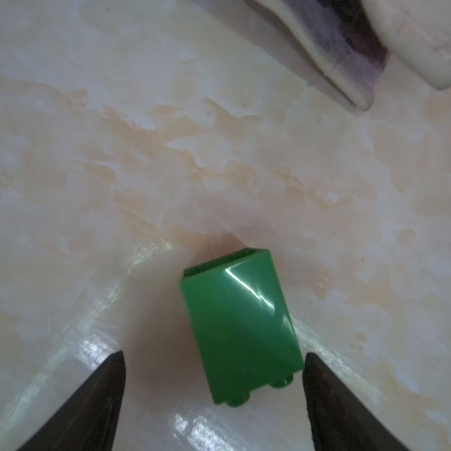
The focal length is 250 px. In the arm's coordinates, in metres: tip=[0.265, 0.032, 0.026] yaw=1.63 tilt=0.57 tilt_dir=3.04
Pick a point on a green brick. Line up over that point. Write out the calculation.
Green brick: at (238, 324)
Where the gripper would land: (214, 363)
Error right in the picture: about 0.007 m
Error up in the picture: about 0.017 m
Picture right, in the arm's axes = (cos(yaw), sin(yaw)) = (cos(1.63), sin(1.63)) = (-0.059, 0.998)
Picture up, in the arm's axes = (-sin(yaw), cos(yaw)) = (-0.998, -0.059)
Move = error right * picture right + error up * picture up = 0.007 * (-0.059, 0.998) + 0.017 * (-0.998, -0.059) = (-0.017, 0.006) m
Target = tip + move = (0.265, 0.032) + (-0.017, 0.006) = (0.248, 0.038) m
Length of the move = sqrt((-0.017)^2 + 0.006^2) = 0.018 m
Lined up already (within 0.02 m)? 0.018 < 0.02, so yes
